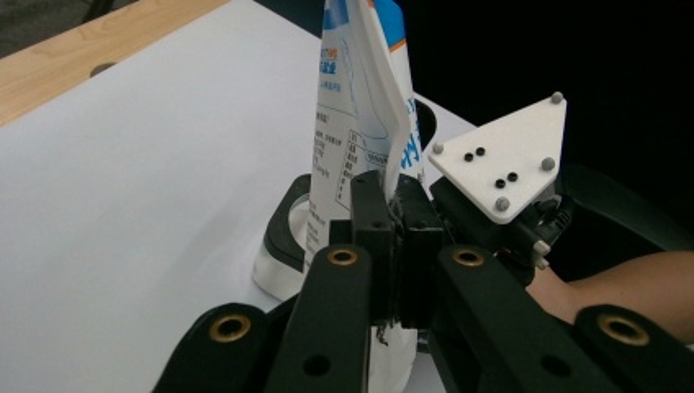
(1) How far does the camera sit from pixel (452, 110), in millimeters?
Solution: I'd say 647 millimeters.
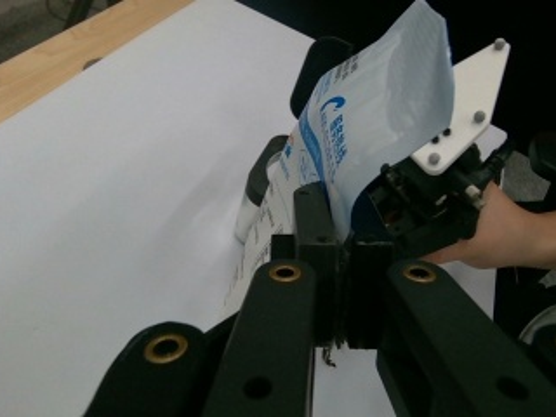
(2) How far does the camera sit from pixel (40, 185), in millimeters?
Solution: I'd say 333 millimeters.
